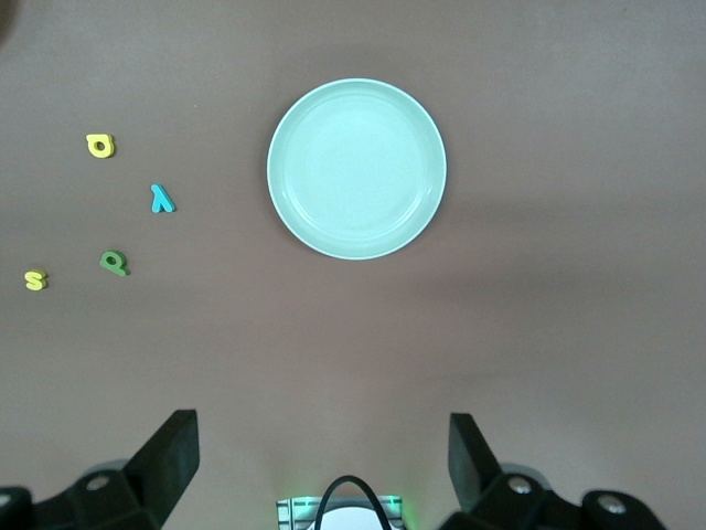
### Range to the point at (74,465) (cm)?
62.6 centimeters.

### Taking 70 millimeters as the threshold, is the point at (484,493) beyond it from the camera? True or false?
True.

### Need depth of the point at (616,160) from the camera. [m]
0.505 meters.

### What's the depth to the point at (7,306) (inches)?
21.1 inches.

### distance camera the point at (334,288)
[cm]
54.6 centimeters.

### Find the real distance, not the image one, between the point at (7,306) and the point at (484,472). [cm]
63.8 centimeters.

